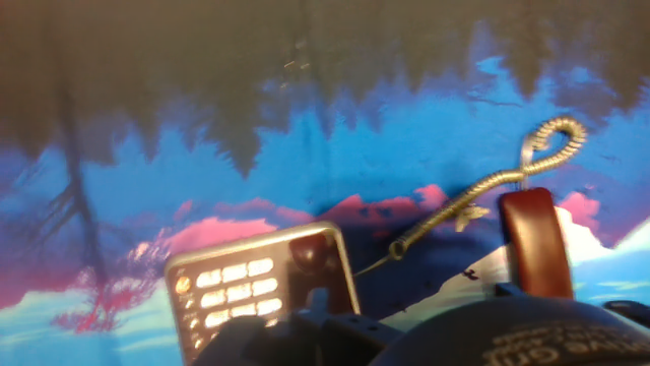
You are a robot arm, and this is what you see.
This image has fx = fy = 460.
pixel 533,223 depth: 42.9 centimetres
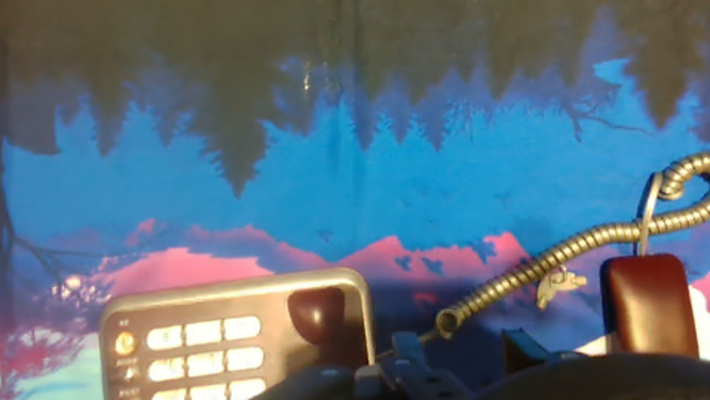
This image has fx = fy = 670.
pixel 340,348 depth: 41.4 centimetres
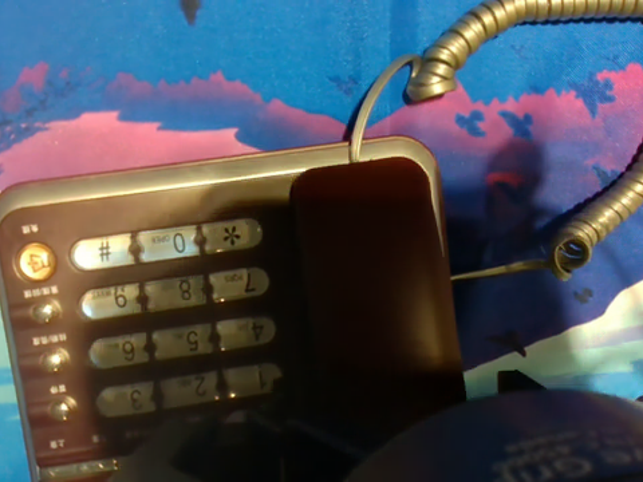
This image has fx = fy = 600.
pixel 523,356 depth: 28.7 centimetres
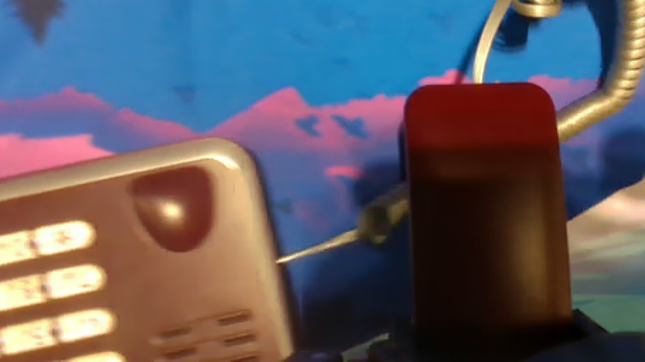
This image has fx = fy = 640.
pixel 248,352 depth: 27.1 centimetres
